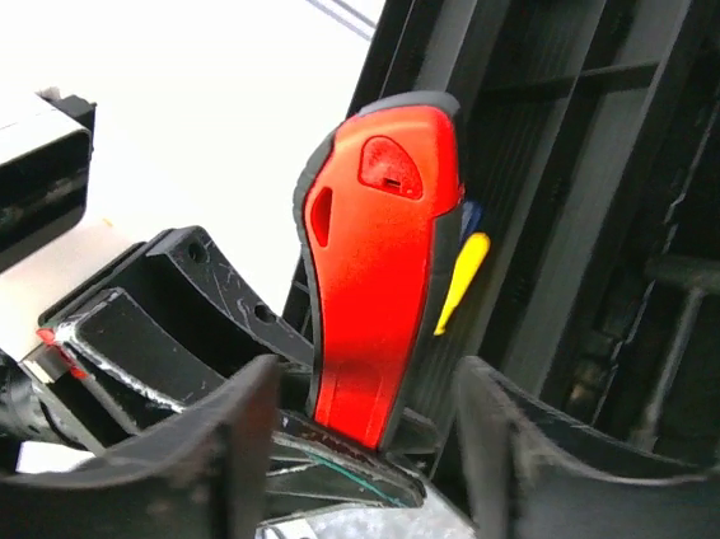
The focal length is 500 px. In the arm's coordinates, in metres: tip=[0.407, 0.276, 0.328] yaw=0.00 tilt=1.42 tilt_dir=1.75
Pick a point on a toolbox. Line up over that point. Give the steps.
Toolbox: pixel (580, 191)
Going straight down, the gripper lands at: (367, 365)
Offset right in the picture ≈ 0.004 m
Offset up in the picture ≈ 0.151 m
Picture right, in the arm's axes = (cos(yaw), sin(yaw)) = (cos(0.00), sin(0.00)) = (1.000, 0.000)
Picture up, in the arm's axes = (-sin(yaw), cos(yaw)) = (0.000, 1.000)
Move = offset right × picture right + offset up × picture up = 0.004 × (1.000, 0.000) + 0.151 × (0.000, 1.000) = (0.004, 0.151) m
Goal = tip + move = (0.407, 0.276) + (0.004, 0.151) = (0.411, 0.427) m
Length of the move = √(0.004² + 0.151²) = 0.151 m
Lined up to begin with (within 0.02 m)? 0.151 ≥ 0.02, so no
